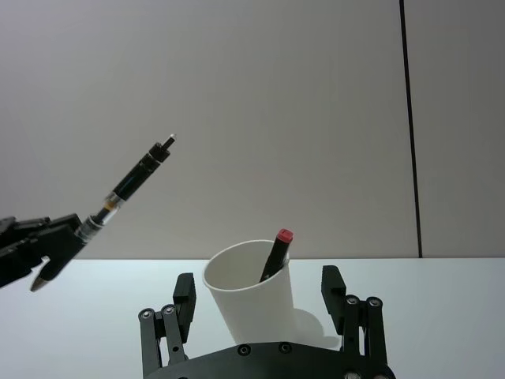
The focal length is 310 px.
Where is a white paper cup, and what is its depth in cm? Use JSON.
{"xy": [256, 309], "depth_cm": 27.8}
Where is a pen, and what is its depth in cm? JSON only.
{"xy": [276, 260], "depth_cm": 28.0}
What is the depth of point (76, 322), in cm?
49.7
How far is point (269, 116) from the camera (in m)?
0.426
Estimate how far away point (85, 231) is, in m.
0.208
